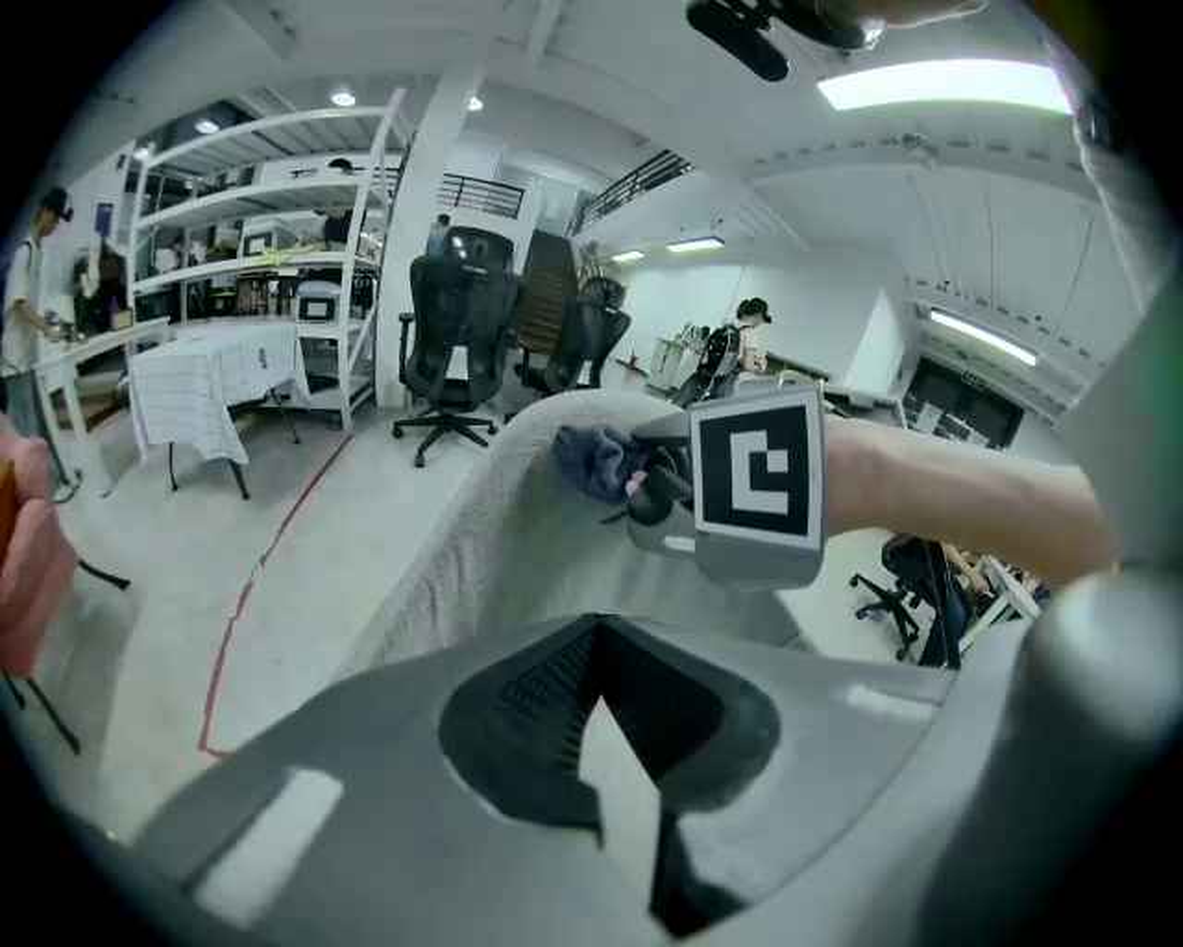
Q1. To pick up the blue-grey cloth @ [597, 459], how wide is it across?
Options: 0.07 m | 0.11 m
A1. 0.07 m

